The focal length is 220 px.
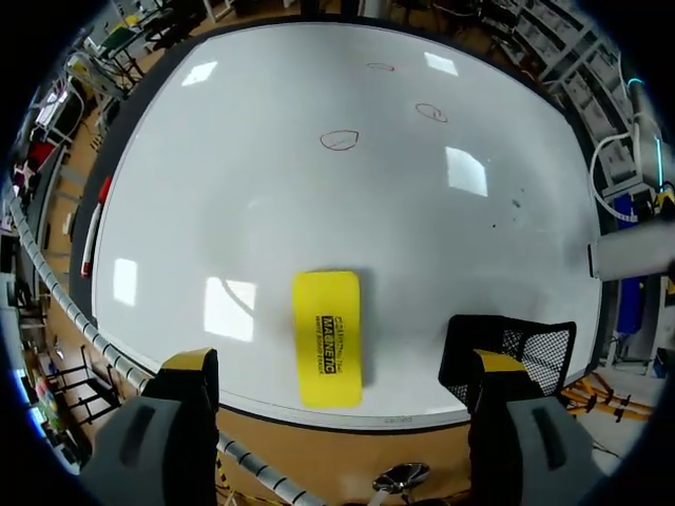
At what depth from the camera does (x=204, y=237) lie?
0.598 ft

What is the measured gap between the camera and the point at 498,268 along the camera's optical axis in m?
0.192

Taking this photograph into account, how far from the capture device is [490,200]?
0.655 ft

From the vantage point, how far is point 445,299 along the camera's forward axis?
0.186 metres

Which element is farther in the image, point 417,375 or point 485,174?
point 485,174

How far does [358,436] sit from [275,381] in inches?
4.24

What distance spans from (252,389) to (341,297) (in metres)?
0.127

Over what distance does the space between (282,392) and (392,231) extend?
6.99 inches

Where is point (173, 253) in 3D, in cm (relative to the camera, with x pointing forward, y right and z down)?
(17.9, -17.3, -0.5)

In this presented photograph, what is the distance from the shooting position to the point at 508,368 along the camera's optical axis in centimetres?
6.3

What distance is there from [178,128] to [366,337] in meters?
0.337

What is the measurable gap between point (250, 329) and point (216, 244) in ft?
0.275

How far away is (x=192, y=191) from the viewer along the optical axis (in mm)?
186

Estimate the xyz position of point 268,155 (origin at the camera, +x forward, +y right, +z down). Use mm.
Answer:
(194, -73, -101)

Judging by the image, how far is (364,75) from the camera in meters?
0.212

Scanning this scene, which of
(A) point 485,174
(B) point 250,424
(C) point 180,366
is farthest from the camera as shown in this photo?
(A) point 485,174

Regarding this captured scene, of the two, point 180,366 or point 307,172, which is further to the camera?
point 307,172

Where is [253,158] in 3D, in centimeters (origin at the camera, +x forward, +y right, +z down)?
(19.3, -8.9, -9.9)

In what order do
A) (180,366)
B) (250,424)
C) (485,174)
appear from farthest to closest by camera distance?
(485,174) → (250,424) → (180,366)

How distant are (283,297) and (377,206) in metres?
0.114

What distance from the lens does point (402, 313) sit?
183mm

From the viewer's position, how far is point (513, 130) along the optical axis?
0.710 ft
